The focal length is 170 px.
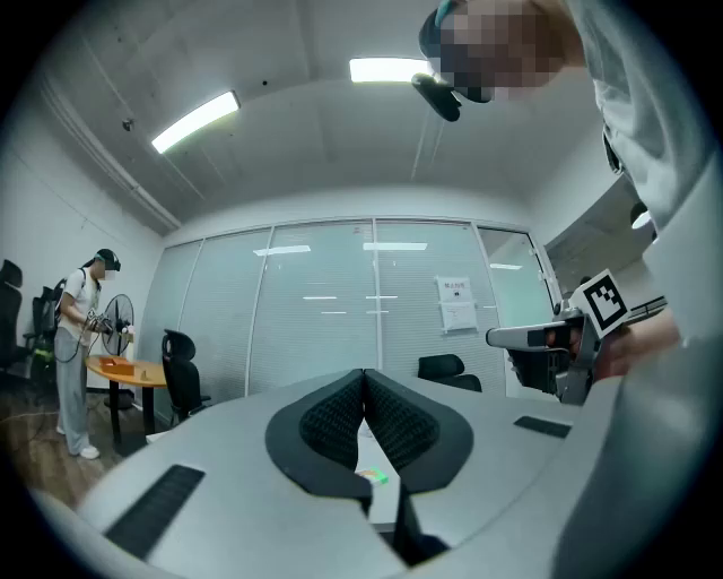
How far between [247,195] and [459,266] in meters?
2.969

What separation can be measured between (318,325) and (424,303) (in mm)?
949

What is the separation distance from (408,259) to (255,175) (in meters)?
2.764

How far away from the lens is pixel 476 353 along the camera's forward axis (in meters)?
1.282

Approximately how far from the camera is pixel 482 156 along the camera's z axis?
177.9cm

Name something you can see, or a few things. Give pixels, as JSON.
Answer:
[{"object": "green pack", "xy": [376, 476]}]

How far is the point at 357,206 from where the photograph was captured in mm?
1879

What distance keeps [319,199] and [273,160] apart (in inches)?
48.50

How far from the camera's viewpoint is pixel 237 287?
5.232ft

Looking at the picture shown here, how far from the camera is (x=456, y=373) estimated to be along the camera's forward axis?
1.120 meters

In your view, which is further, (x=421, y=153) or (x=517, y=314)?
(x=421, y=153)

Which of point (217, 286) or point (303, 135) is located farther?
point (303, 135)

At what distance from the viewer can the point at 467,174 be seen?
78.50 inches

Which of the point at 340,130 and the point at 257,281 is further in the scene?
the point at 340,130

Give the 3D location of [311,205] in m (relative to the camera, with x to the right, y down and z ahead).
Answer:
(-0.608, -1.018, 1.921)

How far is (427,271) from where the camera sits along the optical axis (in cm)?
156.8

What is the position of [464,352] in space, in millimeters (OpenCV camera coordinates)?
(895, 550, 1295)

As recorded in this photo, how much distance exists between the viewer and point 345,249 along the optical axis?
1683 mm
